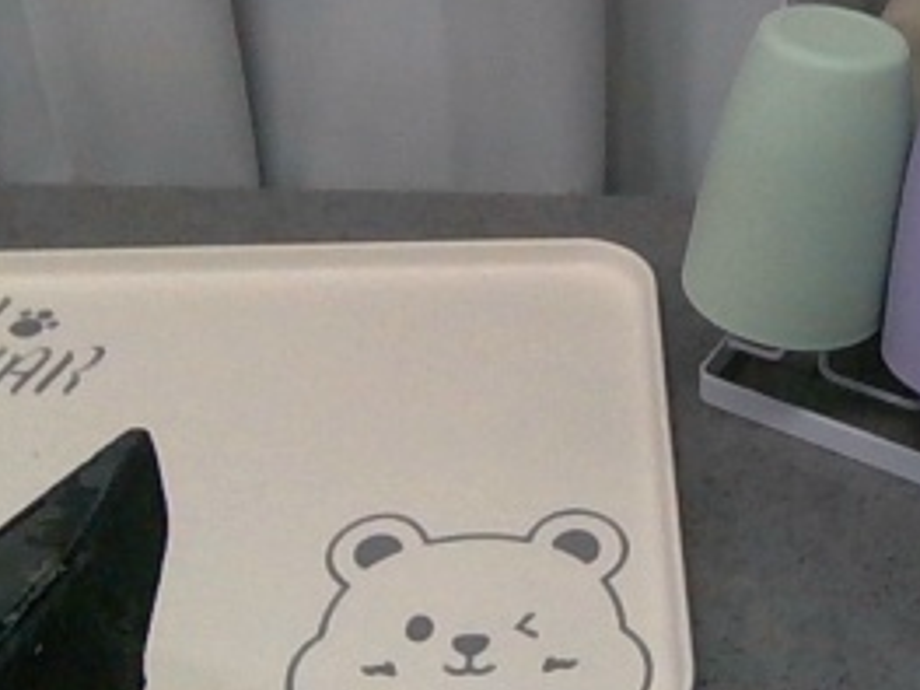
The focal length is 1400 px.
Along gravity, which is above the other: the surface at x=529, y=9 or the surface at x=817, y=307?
the surface at x=529, y=9
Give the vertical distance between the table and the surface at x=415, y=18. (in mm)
approx. 96 millimeters
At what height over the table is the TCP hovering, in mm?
approx. 301 millimeters
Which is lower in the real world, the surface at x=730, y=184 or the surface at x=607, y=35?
the surface at x=607, y=35
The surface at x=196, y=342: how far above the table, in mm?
approx. 0 millimeters
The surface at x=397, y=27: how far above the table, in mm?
approx. 91 millimeters
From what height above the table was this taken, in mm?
approx. 370 millimeters
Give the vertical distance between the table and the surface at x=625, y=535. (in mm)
approx. 0 millimeters
